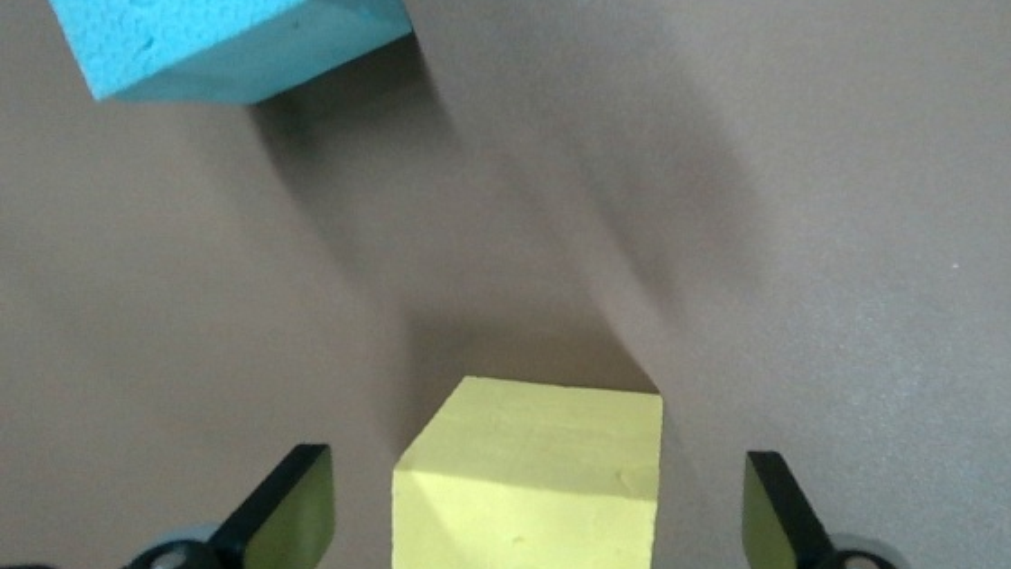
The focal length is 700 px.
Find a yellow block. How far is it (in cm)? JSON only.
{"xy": [528, 486], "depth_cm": 16.2}
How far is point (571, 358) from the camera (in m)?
0.218
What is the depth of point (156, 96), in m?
0.173
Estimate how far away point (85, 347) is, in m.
0.243
